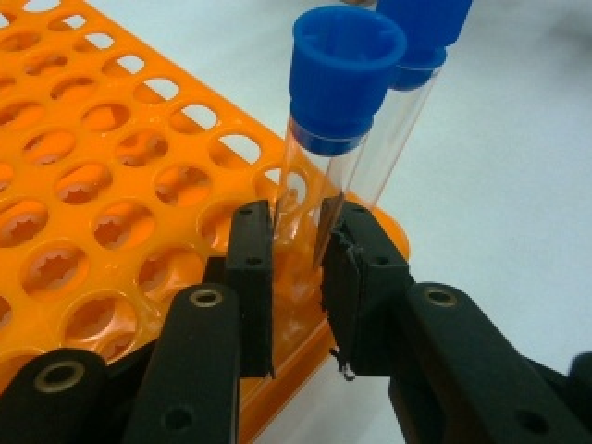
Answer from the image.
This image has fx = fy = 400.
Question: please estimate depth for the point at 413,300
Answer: 7.3 centimetres

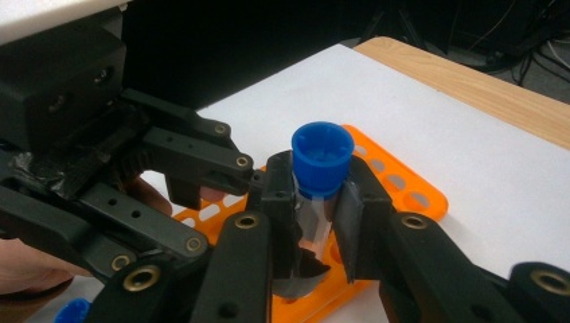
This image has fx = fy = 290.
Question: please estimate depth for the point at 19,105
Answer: 9.1 centimetres

